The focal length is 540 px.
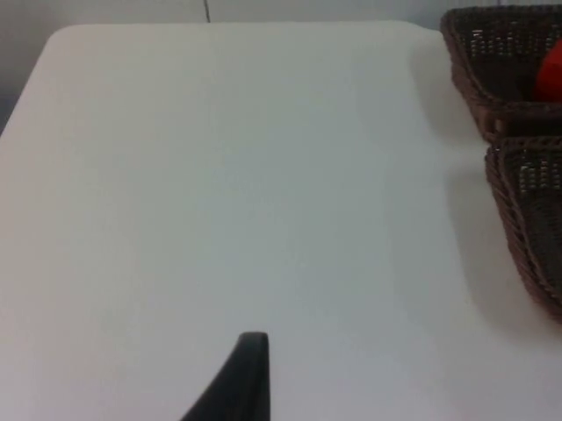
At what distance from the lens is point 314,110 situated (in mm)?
627

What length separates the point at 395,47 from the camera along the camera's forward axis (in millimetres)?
709

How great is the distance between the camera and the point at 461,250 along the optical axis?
491 millimetres

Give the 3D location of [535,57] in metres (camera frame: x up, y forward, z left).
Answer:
(0.196, 0.652, -0.300)

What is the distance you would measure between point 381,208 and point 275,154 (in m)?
0.13

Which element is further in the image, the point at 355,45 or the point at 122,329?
the point at 355,45

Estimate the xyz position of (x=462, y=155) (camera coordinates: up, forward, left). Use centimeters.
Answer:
(6.9, 57.3, -18.8)

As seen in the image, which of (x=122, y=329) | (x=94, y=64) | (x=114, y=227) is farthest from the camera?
(x=94, y=64)

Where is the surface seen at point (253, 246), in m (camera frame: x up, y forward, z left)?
(-0.024, 0.497, 0.029)

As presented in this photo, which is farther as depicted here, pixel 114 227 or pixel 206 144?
pixel 206 144

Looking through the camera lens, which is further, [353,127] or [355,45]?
[355,45]

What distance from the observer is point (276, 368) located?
418mm

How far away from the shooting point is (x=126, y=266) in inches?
19.02

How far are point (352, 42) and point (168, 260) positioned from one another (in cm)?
40.7

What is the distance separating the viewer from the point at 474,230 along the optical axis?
0.51 metres

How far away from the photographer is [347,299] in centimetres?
45.8

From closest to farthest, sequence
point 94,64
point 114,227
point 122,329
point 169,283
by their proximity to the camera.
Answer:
point 122,329 → point 169,283 → point 114,227 → point 94,64

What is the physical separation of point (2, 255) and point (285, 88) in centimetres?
36.0

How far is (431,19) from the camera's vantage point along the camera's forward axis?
0.75m

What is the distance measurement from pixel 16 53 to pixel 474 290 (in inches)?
27.58

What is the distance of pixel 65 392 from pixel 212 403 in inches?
14.69

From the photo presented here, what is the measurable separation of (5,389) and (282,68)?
0.47 metres

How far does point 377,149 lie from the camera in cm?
58.0
